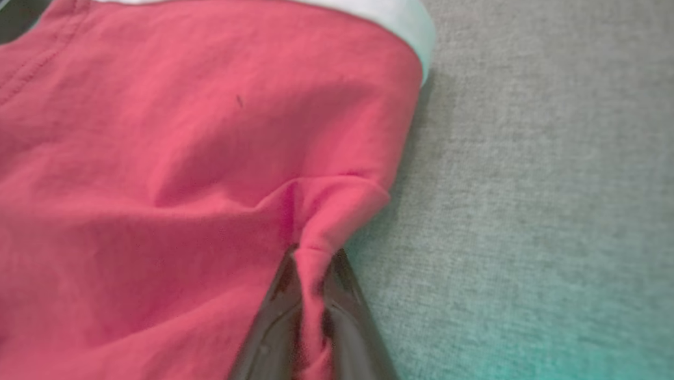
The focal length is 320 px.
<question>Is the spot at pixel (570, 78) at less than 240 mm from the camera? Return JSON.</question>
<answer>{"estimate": true}</answer>
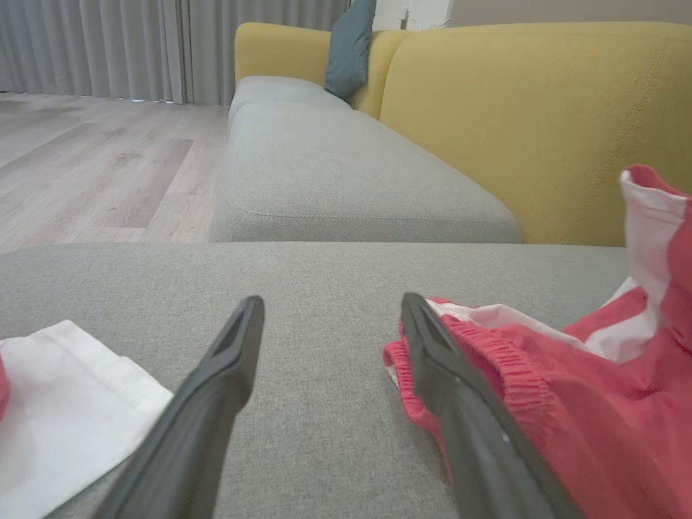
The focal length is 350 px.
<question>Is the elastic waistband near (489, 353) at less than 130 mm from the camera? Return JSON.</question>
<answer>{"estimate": false}</answer>
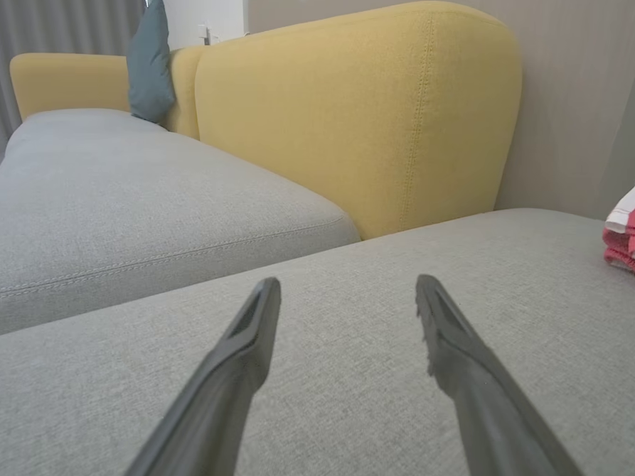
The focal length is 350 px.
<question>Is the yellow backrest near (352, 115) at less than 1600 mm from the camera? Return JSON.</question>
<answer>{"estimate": true}</answer>
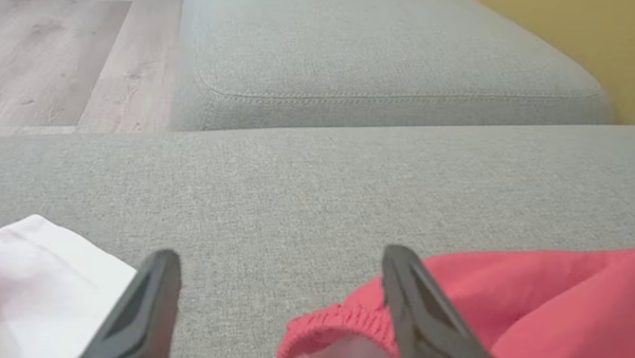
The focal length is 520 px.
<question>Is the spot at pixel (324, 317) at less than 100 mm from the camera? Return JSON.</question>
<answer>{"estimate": false}</answer>
